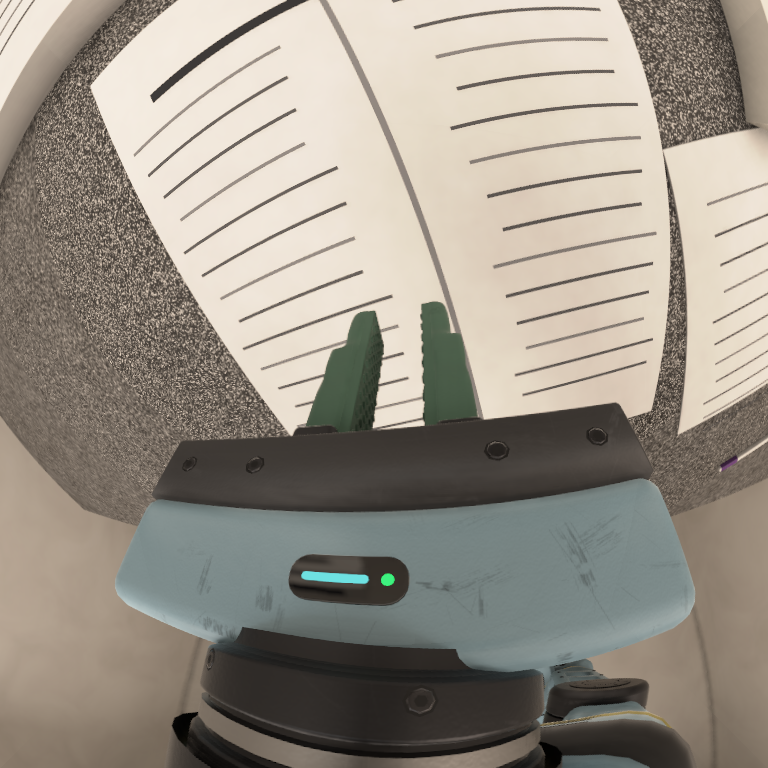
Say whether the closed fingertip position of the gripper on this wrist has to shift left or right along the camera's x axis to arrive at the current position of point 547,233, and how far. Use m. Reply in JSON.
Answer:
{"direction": "right", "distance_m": 0.096}

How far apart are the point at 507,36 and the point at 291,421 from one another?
0.343 meters

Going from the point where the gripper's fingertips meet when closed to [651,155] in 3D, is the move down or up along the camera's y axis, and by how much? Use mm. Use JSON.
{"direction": "up", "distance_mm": 122}

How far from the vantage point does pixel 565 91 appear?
0.119 m

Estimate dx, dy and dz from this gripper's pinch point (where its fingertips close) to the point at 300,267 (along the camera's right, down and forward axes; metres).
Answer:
(-0.064, -0.051, 0.059)

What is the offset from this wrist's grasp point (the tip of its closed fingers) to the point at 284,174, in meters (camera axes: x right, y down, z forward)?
(-0.069, -0.102, 0.019)

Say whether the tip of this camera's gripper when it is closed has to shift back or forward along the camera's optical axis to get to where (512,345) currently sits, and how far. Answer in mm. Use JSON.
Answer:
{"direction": "forward", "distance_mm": 83}

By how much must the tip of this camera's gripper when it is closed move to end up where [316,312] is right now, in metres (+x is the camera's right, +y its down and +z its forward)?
(-0.056, -0.024, 0.080)

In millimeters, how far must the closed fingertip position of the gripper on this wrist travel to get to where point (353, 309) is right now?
85

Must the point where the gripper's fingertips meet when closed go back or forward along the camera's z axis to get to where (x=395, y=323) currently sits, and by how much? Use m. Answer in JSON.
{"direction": "forward", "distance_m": 0.081}

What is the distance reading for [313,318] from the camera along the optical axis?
0.233m

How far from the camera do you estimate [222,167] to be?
6.49 inches

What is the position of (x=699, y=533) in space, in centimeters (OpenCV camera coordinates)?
(197.5, 93.6, 125.2)

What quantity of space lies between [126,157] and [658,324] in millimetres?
435

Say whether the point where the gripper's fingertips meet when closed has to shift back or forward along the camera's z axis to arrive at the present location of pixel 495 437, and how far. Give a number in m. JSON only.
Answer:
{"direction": "back", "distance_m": 0.089}

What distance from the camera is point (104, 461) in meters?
0.430

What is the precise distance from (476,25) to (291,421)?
1.113 feet

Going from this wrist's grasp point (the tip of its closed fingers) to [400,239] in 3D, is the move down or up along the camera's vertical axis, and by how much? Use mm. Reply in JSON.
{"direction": "up", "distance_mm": 63}

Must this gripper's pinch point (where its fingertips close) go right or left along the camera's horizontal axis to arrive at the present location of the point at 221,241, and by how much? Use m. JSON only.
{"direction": "left", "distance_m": 0.121}

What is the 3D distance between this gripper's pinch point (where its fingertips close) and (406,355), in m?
0.098
